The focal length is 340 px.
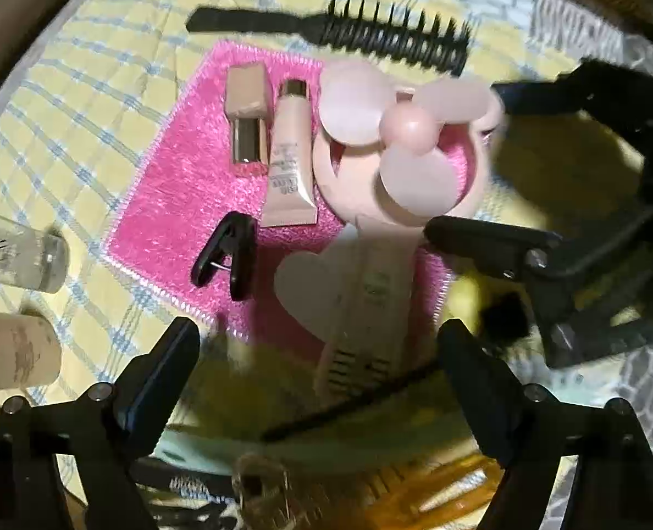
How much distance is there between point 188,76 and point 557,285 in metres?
0.22

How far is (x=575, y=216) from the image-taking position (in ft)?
0.49

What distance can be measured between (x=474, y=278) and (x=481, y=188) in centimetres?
4.2

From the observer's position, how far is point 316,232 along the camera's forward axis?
15.6cm

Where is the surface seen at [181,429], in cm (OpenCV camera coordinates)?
(-7.3, 8.7, 14.9)

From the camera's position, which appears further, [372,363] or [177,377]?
[372,363]

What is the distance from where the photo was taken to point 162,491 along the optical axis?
130mm

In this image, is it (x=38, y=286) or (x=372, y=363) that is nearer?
(x=372, y=363)

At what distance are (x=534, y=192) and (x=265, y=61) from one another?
171 millimetres

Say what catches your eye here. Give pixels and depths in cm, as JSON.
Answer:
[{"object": "orange clip", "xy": [430, 498], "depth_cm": 12.7}, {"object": "pink hand fan", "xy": [408, 141], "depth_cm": 12.1}, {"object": "bright pink mat", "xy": [188, 185], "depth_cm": 16.5}, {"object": "cream tube", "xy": [290, 163], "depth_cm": 15.0}, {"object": "beige bottle", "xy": [246, 114], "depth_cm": 15.0}, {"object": "black clip", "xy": [227, 257], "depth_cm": 15.4}]

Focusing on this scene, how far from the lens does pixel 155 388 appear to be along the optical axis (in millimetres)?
79

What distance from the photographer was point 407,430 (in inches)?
5.21

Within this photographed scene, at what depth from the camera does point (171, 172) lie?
0.17 m

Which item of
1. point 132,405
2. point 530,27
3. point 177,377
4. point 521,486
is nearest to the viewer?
point 521,486

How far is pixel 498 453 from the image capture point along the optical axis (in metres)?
0.07

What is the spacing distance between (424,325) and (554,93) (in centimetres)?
13.6

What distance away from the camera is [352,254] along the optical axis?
14.0 centimetres

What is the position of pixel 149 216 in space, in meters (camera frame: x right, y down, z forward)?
(-0.096, -0.025, 0.165)
